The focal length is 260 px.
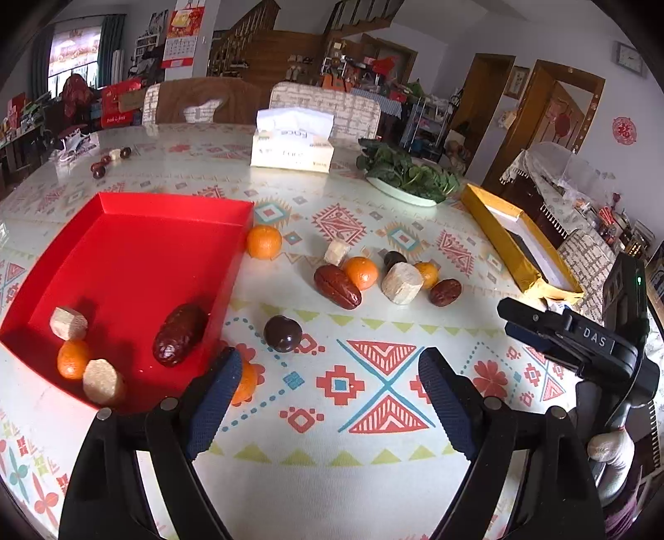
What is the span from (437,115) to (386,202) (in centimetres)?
386.6

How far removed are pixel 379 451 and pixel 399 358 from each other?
85 millimetres

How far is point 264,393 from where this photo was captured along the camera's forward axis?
0.544 feet

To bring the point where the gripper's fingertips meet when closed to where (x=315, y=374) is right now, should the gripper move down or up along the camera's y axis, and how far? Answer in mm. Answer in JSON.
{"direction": "down", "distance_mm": 37}

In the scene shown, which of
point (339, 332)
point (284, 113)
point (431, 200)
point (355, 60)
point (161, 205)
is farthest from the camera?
point (355, 60)

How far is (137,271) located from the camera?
200mm

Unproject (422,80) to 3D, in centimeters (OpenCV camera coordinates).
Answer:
(169.8, -370.0, 344.6)

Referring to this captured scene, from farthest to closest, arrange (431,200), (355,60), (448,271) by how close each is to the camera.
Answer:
1. (355,60)
2. (431,200)
3. (448,271)

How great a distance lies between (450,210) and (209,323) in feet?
1.587

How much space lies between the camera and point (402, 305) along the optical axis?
257 millimetres

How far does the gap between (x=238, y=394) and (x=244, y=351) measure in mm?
46

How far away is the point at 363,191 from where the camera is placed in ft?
1.379

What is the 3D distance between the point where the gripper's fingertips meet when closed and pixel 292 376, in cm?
6.9

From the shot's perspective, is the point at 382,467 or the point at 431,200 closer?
the point at 382,467

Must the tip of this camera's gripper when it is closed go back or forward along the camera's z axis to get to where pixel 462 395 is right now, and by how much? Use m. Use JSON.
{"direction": "back", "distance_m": 0.057}

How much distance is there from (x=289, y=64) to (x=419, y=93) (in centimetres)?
225.3

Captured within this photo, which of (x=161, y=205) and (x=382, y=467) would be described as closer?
(x=382, y=467)

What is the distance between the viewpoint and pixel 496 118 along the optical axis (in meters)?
2.106

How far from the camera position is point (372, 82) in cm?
231.4

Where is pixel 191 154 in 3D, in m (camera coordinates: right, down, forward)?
(-0.275, -0.246, 0.402)

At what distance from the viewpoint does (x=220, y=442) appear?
133mm

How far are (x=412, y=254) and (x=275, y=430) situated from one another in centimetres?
26.5

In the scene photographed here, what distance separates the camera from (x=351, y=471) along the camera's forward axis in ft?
0.455

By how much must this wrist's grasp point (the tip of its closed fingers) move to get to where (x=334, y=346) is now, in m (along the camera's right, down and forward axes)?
(0.003, 0.020, 0.076)

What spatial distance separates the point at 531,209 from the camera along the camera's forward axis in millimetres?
1260

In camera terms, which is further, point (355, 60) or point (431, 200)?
point (355, 60)

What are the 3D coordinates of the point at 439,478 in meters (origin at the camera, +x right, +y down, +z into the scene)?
(0.084, 0.154, 0.140)
